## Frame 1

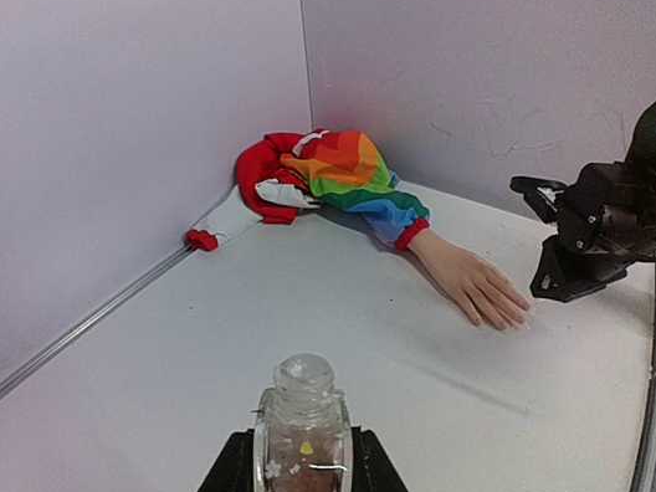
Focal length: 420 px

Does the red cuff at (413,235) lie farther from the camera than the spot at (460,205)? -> no
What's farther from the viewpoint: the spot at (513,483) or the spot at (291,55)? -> the spot at (291,55)
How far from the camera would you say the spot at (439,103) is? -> about 72.7 cm
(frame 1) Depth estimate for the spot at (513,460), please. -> about 37.0 cm
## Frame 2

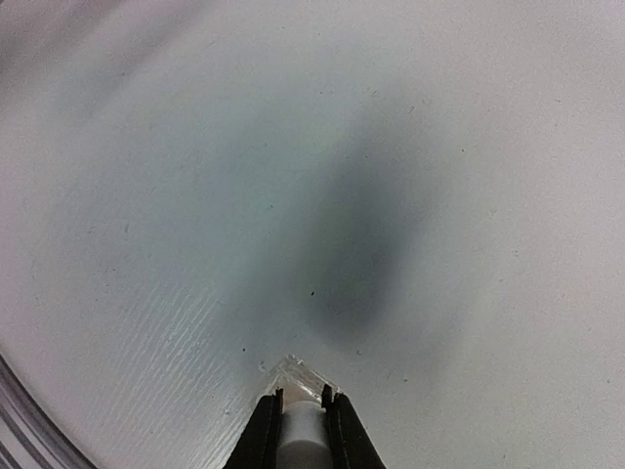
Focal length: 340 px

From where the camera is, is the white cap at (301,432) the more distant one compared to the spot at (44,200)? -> no
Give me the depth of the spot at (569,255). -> about 16.0 cm
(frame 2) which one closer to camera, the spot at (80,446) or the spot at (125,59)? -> the spot at (80,446)
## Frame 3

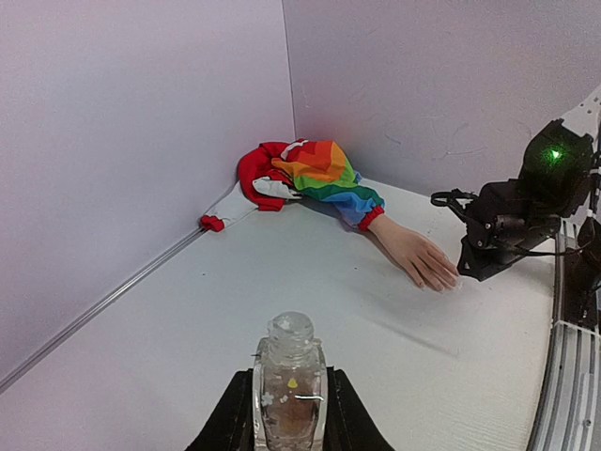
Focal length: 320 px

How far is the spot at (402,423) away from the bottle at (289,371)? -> about 35.5 cm
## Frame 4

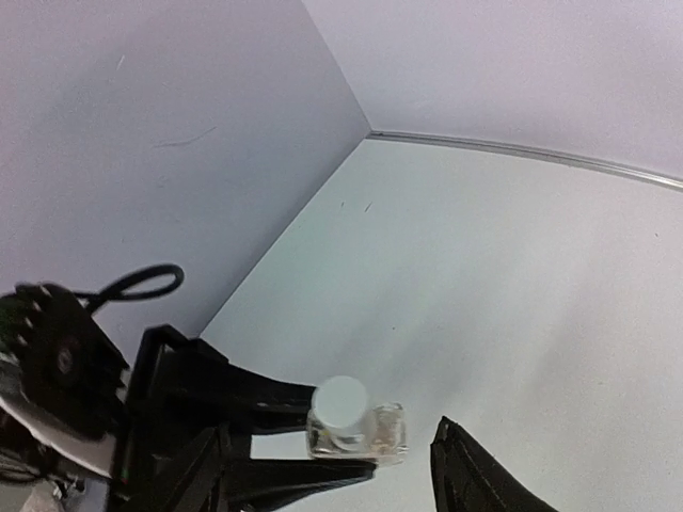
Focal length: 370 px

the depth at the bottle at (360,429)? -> about 10.9 cm
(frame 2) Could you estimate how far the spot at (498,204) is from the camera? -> about 16.7 cm
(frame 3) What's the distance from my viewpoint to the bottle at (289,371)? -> about 8.1 cm
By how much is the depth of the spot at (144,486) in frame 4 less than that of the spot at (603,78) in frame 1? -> 42.0 cm
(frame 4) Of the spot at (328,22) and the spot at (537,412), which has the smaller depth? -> the spot at (537,412)
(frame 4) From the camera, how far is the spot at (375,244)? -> about 60.7 cm
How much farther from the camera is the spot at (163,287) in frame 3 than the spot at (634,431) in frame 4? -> 30.2 cm
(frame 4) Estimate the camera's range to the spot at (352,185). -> about 73.7 cm
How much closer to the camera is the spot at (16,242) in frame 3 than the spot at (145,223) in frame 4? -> 18.0 cm
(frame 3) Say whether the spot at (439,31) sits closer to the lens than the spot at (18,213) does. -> no
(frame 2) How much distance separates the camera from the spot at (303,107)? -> about 18.1 cm
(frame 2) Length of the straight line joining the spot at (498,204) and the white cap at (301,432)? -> about 15.6 cm
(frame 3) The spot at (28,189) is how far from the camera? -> about 39.5 cm
